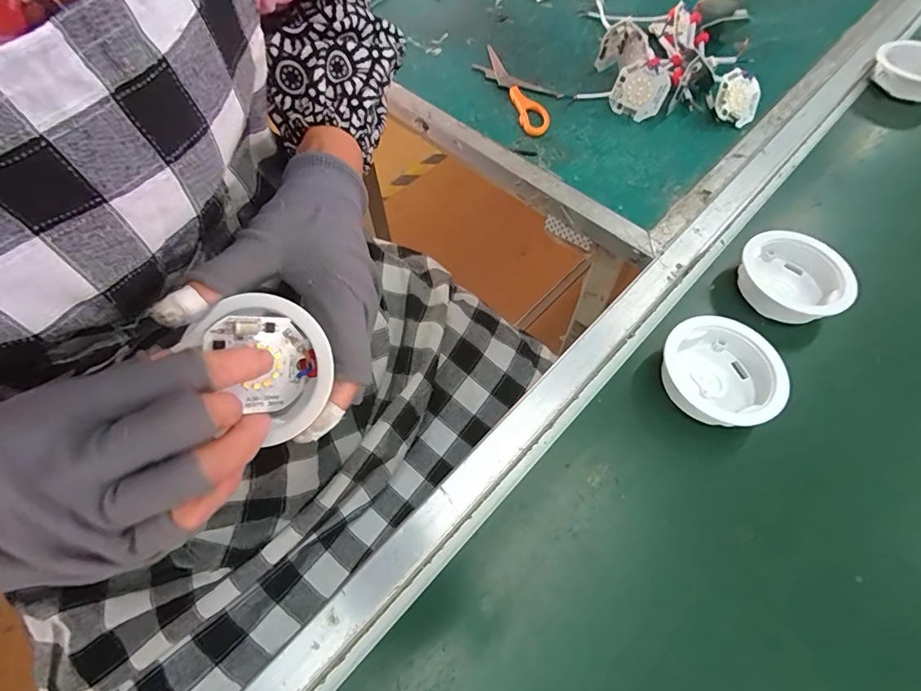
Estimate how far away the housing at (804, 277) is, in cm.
32.7
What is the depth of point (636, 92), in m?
0.434
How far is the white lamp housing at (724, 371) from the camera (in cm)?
29.3
